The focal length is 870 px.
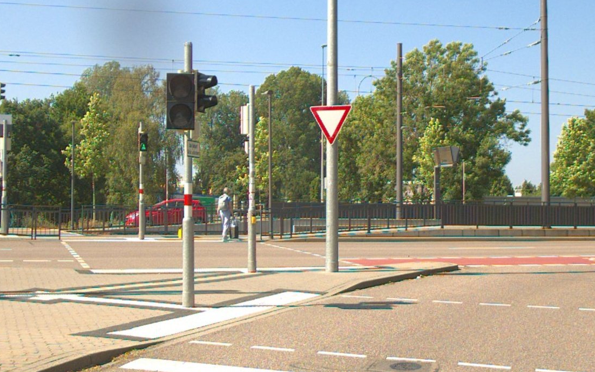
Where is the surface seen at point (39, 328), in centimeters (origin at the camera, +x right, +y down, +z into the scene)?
(-290, 152, 974)

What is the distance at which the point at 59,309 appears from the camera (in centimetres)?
1152

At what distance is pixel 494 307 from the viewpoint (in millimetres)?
12542

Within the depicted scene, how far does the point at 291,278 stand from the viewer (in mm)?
15815

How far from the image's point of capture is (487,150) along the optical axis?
79278 mm

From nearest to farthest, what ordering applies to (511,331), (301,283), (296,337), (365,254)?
(296,337), (511,331), (301,283), (365,254)

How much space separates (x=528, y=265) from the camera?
1981 cm

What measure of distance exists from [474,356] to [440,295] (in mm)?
5324

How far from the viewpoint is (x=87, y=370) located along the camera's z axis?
24.8 ft

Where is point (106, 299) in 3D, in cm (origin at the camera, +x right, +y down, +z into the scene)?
(-278, 158, 1266)

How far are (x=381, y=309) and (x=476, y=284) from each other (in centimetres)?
422

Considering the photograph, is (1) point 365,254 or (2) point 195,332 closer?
(2) point 195,332

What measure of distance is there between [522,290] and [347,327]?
5492 mm

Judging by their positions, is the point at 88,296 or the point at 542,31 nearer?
the point at 88,296

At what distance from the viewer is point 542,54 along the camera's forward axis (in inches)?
1295

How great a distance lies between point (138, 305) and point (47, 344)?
3466 millimetres

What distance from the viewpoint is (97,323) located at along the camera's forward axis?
10321mm

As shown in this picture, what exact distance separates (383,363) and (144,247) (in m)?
15.7

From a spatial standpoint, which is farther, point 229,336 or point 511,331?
point 511,331

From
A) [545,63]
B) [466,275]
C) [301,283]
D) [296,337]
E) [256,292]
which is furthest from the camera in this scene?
[545,63]

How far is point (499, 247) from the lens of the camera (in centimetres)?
2557

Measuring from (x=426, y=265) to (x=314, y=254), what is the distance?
4.18 meters

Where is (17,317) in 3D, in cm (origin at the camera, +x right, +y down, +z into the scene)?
(-345, 154, 1069)
